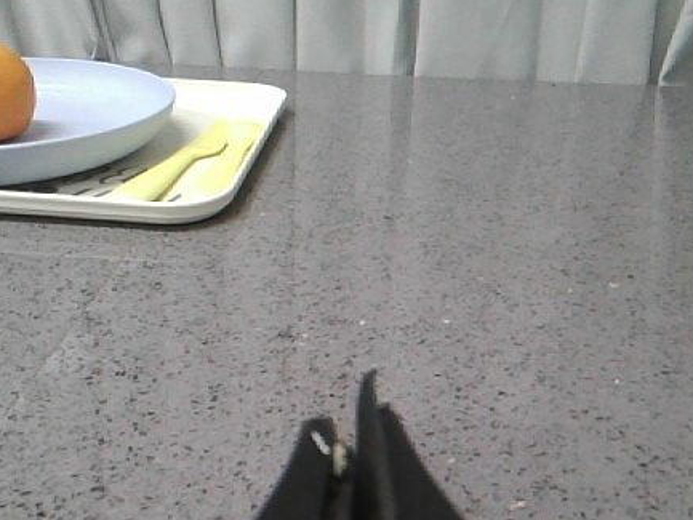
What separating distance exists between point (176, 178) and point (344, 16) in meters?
0.35

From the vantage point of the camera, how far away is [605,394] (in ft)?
0.93

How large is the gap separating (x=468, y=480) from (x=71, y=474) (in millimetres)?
119

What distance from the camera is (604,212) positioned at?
44.2cm

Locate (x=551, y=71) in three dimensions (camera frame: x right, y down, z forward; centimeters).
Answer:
(18.7, -17.3, 72.5)

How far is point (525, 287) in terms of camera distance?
35.6 centimetres

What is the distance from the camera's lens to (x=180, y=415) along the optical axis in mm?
263

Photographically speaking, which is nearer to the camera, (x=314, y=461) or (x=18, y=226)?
(x=314, y=461)

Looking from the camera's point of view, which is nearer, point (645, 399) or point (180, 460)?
point (180, 460)

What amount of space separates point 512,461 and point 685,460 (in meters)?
0.06

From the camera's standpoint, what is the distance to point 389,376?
0.29 meters

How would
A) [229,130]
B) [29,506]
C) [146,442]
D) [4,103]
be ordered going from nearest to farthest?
[29,506], [146,442], [4,103], [229,130]

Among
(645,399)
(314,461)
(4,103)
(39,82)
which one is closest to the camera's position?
(314,461)

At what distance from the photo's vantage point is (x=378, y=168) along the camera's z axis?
0.49 m

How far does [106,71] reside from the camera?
573 millimetres

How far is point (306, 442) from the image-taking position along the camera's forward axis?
10.4cm

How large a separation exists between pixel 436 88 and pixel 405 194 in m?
0.27

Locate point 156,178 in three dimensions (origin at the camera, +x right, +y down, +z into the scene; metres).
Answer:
(-0.105, -0.045, 0.435)

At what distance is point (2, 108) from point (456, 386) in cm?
32.4

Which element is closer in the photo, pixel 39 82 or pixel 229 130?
pixel 229 130

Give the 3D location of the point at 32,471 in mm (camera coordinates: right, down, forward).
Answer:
(-94, 63, 236)

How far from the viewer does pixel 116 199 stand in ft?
1.34

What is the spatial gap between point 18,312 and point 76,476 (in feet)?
0.35
